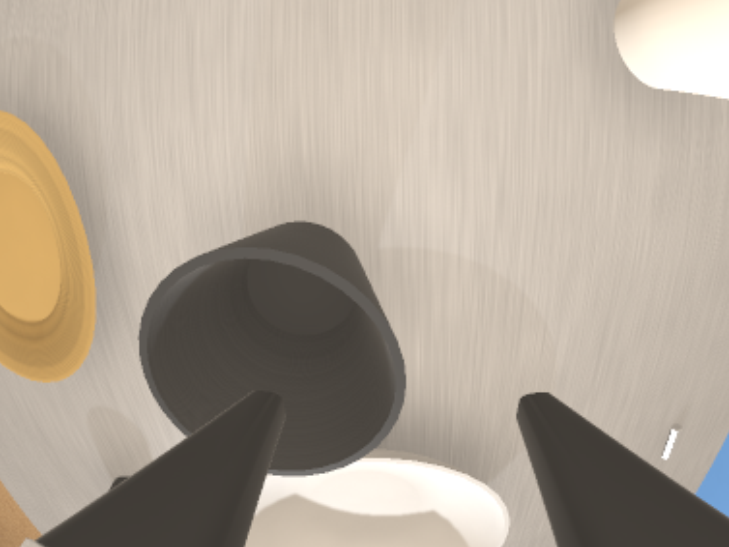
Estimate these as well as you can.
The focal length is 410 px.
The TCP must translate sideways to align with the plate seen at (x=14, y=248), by 22.5 centimetres to the left.
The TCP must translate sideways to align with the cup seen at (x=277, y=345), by 5.7 centimetres to the left.
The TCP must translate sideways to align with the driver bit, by 20.6 centimetres to the right.
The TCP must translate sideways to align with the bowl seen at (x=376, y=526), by 2.0 centimetres to the left.
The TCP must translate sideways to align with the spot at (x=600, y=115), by 9.5 centimetres to the right.
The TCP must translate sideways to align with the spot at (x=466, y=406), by 3.6 centimetres to the right.
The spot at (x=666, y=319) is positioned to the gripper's right.
